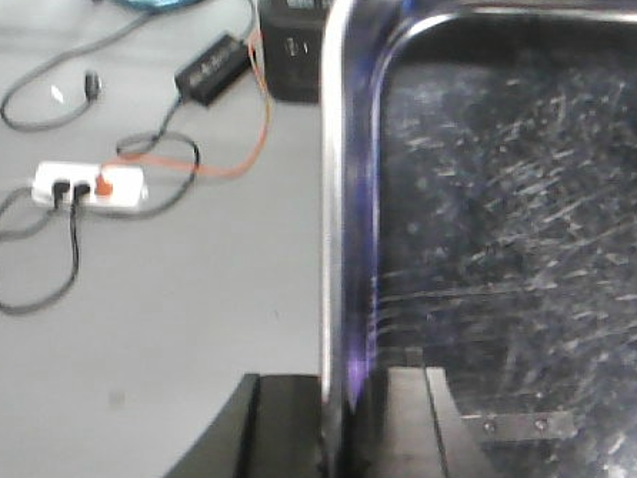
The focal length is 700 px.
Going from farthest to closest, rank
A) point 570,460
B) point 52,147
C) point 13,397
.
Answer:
1. point 52,147
2. point 13,397
3. point 570,460

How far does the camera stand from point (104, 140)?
1.458 meters

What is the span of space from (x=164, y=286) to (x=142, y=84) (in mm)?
499

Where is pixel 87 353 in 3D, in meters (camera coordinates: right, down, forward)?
(-0.380, 0.188, 1.183)

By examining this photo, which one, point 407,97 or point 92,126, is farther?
point 92,126

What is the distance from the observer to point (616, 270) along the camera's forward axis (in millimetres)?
172

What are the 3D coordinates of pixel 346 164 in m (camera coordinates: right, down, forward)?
(0.006, -0.017, 0.160)

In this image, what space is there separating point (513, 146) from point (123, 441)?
1.131 meters

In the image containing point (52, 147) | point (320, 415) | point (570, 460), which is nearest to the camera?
point (320, 415)

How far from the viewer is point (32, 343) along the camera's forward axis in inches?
46.14

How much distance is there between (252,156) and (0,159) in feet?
1.709

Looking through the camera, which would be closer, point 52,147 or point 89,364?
point 89,364

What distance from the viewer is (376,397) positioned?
0.346 feet

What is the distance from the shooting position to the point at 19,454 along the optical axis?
3.769 ft

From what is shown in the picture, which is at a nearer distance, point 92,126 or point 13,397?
point 13,397

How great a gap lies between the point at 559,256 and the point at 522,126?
0.117 feet

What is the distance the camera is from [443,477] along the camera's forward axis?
0.085 metres

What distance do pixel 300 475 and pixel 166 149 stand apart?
1432 millimetres

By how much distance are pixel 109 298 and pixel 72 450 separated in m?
0.250

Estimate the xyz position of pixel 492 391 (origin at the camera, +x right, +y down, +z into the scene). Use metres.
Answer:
(0.039, 0.035, 0.163)

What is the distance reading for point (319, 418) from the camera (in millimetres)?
103

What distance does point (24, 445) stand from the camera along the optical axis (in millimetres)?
1138

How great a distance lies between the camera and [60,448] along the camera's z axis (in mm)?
1159
